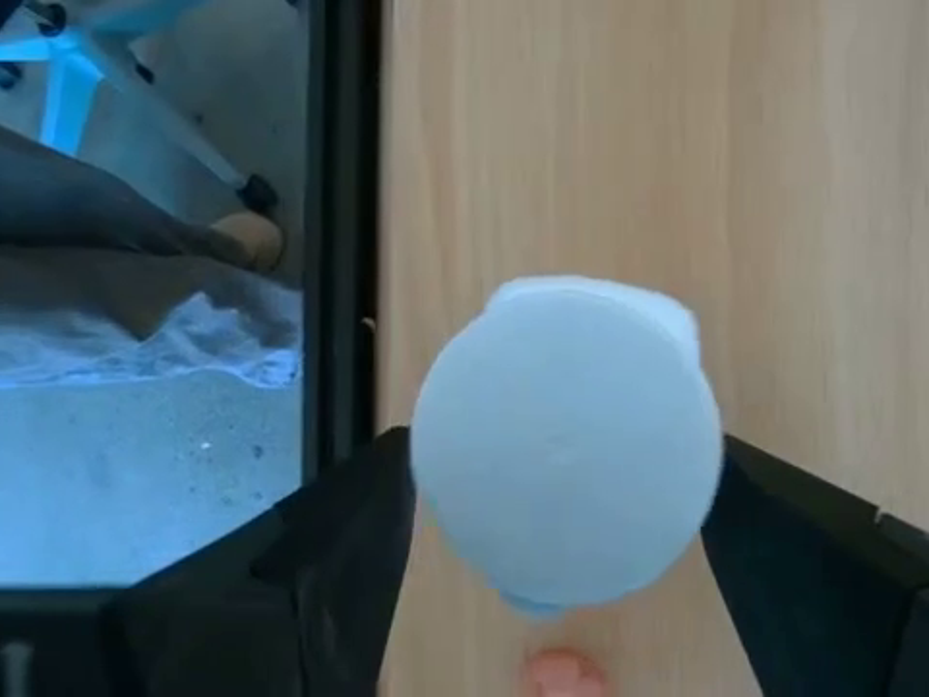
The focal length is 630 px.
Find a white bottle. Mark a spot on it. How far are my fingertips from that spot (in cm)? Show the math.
Where the fingertips would meet: pixel (557, 451), depth: about 10.9 cm
White bottle: pixel (568, 455), depth: about 7.2 cm
Ahead = object depth - fingertip depth = 7.2 - 10.9 = -3.7 cm
Right of the fingertips: about -0.2 cm
Down from the fingertips: about -0.6 cm
Total distance = sqrt(ahead^2 + right^2 + down^2) = sqrt((-3.7)^2 + (-0.2)^2 + (-0.6)^2) = 3.8 cm
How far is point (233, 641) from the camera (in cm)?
4.5
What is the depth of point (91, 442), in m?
1.143
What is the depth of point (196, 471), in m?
1.093
